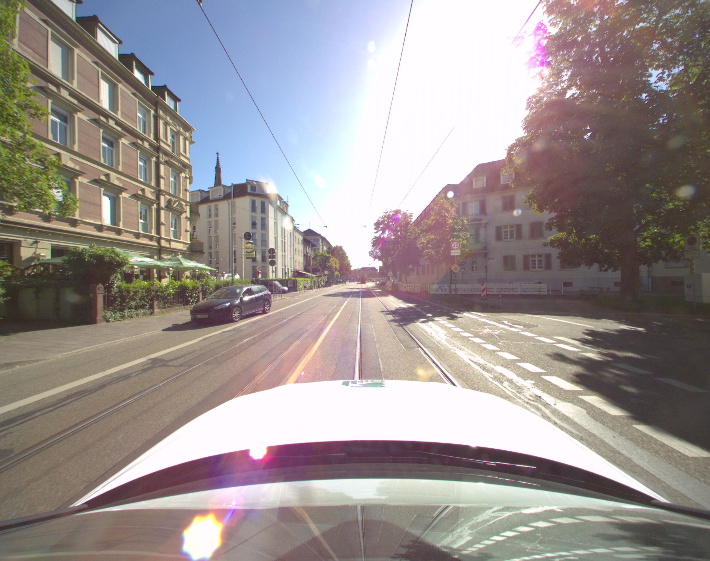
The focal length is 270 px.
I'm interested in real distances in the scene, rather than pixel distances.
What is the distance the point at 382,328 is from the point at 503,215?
27121 mm

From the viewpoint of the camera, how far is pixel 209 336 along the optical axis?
783cm

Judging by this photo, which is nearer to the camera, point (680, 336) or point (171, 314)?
point (680, 336)

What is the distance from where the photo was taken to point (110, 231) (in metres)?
16.6

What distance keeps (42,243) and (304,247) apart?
6158 centimetres

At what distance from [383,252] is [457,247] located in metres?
25.1

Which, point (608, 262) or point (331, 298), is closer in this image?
point (608, 262)

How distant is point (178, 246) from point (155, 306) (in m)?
12.3

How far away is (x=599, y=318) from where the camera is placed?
387 inches

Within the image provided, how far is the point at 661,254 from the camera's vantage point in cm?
1197

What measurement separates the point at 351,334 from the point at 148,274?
65.1 ft

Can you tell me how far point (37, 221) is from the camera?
12.9m

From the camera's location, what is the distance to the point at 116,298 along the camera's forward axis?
10.5 m

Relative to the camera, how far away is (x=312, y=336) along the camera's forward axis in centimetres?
736

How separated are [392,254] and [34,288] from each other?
37857 millimetres

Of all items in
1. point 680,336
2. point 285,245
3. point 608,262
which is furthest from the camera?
point 285,245

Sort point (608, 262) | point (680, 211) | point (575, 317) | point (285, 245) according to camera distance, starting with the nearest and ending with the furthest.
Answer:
1. point (575, 317)
2. point (680, 211)
3. point (608, 262)
4. point (285, 245)

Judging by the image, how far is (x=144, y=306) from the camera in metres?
12.2

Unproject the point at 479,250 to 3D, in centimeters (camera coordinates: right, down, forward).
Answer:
(1331, -308, 2958)

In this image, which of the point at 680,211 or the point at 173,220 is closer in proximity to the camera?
the point at 680,211

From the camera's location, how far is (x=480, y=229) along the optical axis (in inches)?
1200

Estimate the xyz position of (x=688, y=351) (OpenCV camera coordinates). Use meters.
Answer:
(6.74, 1.46, 5.45)

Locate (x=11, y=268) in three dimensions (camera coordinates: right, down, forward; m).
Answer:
(-9.77, -0.28, 7.45)
